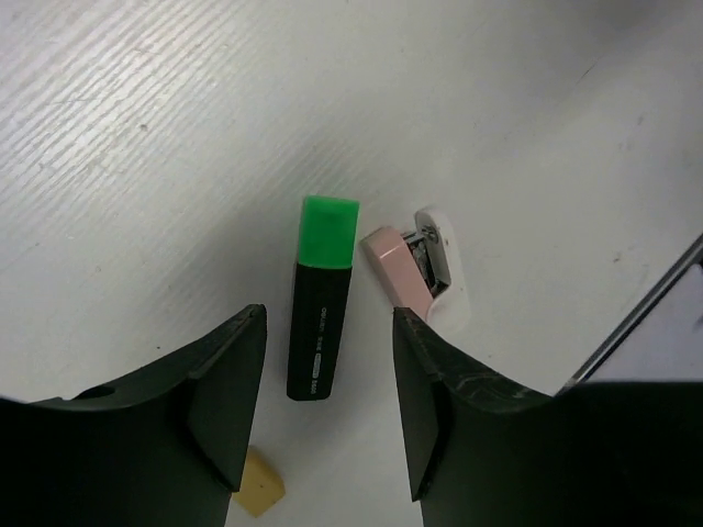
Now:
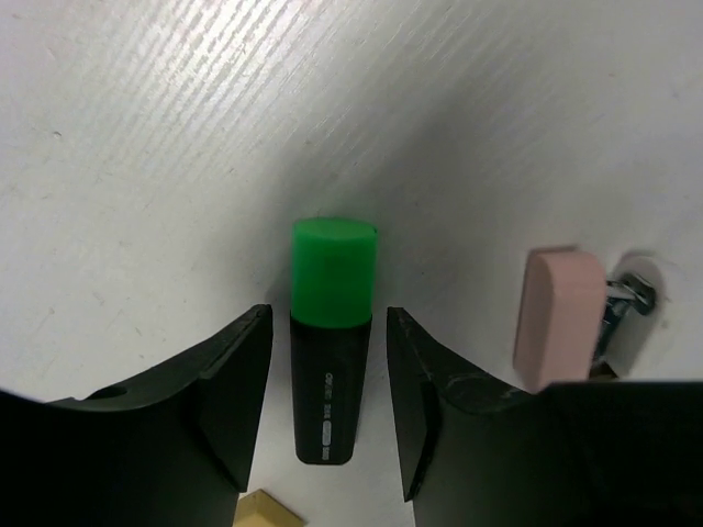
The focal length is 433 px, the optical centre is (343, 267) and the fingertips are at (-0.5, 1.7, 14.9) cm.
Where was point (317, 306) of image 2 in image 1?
[319, 253]
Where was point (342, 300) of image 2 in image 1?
[335, 246]
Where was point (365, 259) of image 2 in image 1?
[350, 218]
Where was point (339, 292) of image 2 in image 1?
[334, 240]
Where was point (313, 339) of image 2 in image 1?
[313, 278]
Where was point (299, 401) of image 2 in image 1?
[296, 335]
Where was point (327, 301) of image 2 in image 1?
[326, 247]
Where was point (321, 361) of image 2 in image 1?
[318, 296]
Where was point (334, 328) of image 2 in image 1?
[331, 269]
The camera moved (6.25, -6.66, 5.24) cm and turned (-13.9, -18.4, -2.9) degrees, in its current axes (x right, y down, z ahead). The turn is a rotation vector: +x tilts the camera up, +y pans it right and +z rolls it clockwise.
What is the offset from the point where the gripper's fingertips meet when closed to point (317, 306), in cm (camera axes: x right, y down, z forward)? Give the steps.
Match in image 1: (319, 253)
Lens distortion: small
With the camera's turn undone = (319, 253) rotated by (13.9, 18.4, 2.9) degrees = (467, 144)
Parallax in y = 144 − 306 = -162 px
Pixels from centre = 144 − 267 = -123 px
Depth = (focal length × move down − pixels from centre × move ahead) ÷ parallax = (433 × (-6.66) − (-123) × 5.24) ÷ (-162) = (-2883.78 − (-644.52)) ÷ (-162) = -2239.26 ÷ (-162) = 13.8 cm
Right of the camera = (x − centre x) × depth ÷ focal length = (317 − 343) × 13.8 ÷ 433 = -0.8 cm
Down from the camera = (y − centre y) × depth ÷ focal length = (306 − 267) × 13.8 ÷ 433 = 1.2 cm
Offset = (right, down, depth) − fingertips = (-0.8, 1.2, 13.8) − (-0.5, 1.7, 14.9) = (-0.3, -0.5, -1.1) cm
Is that point where the fingertips would close? maybe
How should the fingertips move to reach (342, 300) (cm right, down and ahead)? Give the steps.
Match in image 1: (335, 246)
Lens distortion: small
With the camera's turn undone = (335, 246) rotated by (13.9, 18.4, 2.9) degrees = (486, 136)
Parallax in y = 136 − 300 = -164 px
Pixels from centre = 136 − 267 = -131 px
Depth = (focal length × move down − pixels from centre × move ahead) ÷ parallax = (433 × (-6.66) − (-131) × 5.24) ÷ (-164) = (-2883.78 − (-686.44)) ÷ (-164) = -2197.34 ÷ (-164) = 13.4 cm
Right of the camera = (x − centre x) × depth ÷ focal length = (342 − 343) × 13.4 ÷ 433 = 0.0 cm
Down from the camera = (y − centre y) × depth ÷ focal length = (300 − 267) × 13.4 ÷ 433 = 1.0 cm
Offset = (right, down, depth) − fingertips = (0.0, 1.0, 13.4) − (-0.5, 1.7, 14.9) = (0.5, -0.7, -1.5) cm
Is that point where the fingertips would close? maybe
